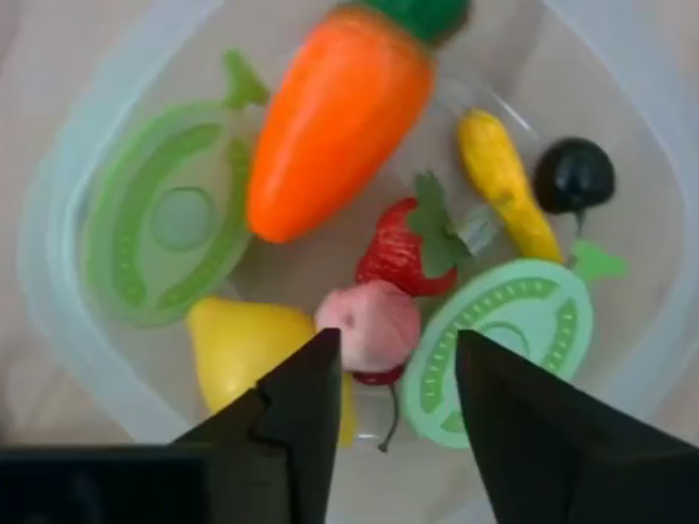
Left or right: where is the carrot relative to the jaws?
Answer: left
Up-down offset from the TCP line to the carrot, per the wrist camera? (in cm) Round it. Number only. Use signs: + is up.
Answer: 6
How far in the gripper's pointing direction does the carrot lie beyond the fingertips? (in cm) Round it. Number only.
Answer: 5
